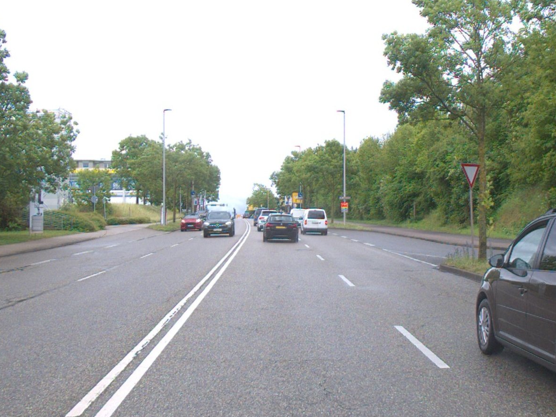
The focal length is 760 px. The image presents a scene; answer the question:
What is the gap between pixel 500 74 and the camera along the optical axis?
75.5ft

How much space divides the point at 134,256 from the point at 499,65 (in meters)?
14.7

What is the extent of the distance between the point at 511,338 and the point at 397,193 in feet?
200

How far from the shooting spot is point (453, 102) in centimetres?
2077

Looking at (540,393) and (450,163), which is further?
(450,163)

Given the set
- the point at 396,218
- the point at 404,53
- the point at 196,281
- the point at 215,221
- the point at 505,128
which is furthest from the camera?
the point at 396,218

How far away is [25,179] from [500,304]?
41060mm

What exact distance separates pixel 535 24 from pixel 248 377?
28.5ft

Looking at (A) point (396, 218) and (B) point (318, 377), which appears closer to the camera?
(B) point (318, 377)

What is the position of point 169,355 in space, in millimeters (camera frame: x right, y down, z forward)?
(-1190, 1542, 8429)

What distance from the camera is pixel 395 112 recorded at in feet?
72.3

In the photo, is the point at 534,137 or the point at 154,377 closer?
the point at 154,377

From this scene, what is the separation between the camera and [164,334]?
1001 cm

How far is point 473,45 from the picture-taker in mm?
19745

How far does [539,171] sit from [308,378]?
33.0 m

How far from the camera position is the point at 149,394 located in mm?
6687

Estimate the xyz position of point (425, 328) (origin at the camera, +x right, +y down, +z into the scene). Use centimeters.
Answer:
(208, 161, 1071)

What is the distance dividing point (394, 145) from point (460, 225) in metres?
26.1

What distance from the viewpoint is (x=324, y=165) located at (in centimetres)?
7287

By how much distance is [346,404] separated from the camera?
6.37 meters

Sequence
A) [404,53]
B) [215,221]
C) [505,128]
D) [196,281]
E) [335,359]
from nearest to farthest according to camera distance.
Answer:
1. [335,359]
2. [196,281]
3. [404,53]
4. [505,128]
5. [215,221]

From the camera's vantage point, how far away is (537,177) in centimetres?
3832

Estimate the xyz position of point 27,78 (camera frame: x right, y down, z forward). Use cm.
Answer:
(-1135, -558, 3476)
